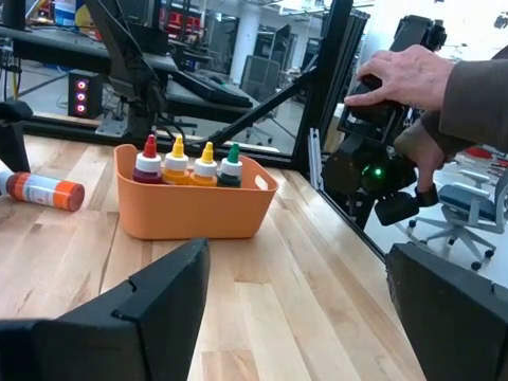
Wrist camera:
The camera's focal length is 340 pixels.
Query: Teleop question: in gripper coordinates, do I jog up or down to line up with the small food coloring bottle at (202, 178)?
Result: In the gripper's frame, pointing straight at the small food coloring bottle at (202, 178) requires the gripper to move down.
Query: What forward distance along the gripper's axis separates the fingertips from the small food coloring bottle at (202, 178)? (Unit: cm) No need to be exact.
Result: The small food coloring bottle at (202, 178) is 33cm ahead.
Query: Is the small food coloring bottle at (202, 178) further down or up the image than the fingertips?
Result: The small food coloring bottle at (202, 178) is further up in the image.
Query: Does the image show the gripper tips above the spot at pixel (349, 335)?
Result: Yes.
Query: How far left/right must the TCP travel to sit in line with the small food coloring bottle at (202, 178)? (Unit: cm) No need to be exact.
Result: My estimate is 10cm left.
